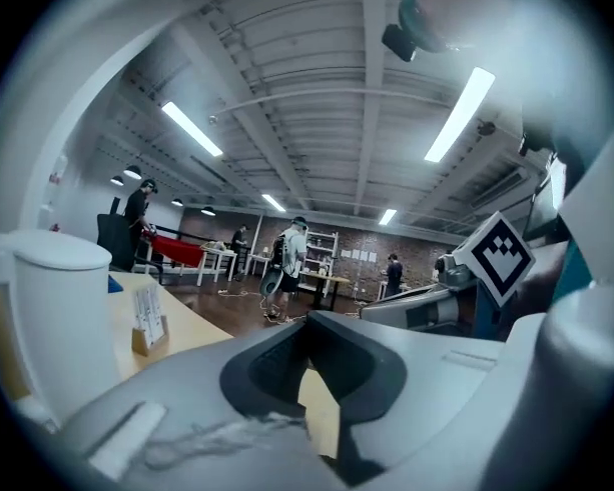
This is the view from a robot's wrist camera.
camera to the spot at (297, 159) distance pls
Answer in m. Tell me briefly.
Answer: Roughly 2.95 m from the viewpoint.
Measure the straight-line distance from the spot at (297, 159) to the spot at (243, 148). Answer in m. Tell me briefly.
Answer: Estimated: 1.23 m.
Compared with the spot at (303, 291), is the spot at (172, 264) farther from the camera?
Answer: No.
Let me know the depth of the spot at (215, 232). Answer in m. Answer in a sentence.
Answer: The depth is 5.36 m.
Would you say the spot at (243, 148) sits under 2 m away from the camera?
Answer: No.
What distance is the spot at (329, 291) from the camera at in m? Answer in a sentence.
Answer: I'd say 4.97 m.
Give me the depth of the spot at (206, 197). Answer in m. Tell me briefly.
Answer: Roughly 5.03 m from the viewpoint.
